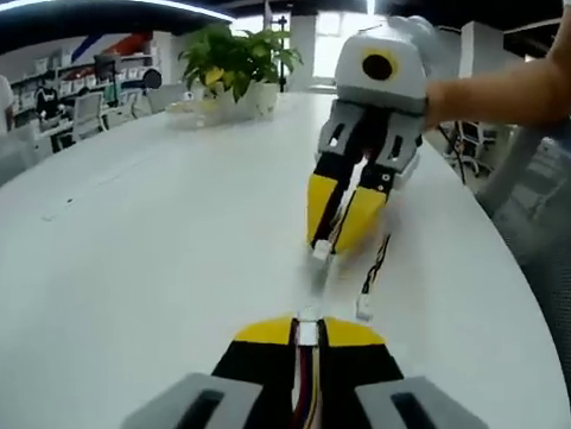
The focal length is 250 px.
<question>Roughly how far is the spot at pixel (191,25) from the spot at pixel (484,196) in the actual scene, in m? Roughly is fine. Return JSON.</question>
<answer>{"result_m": 7.43}</answer>
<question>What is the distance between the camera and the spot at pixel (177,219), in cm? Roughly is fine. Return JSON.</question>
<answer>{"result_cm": 25}</answer>
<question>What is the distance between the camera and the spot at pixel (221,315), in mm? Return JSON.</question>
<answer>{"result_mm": 153}</answer>
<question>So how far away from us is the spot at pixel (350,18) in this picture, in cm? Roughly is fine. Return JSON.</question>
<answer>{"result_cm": 416}</answer>
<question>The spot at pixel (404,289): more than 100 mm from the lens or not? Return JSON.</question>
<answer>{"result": true}</answer>
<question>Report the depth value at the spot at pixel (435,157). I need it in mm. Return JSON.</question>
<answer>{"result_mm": 443}</answer>
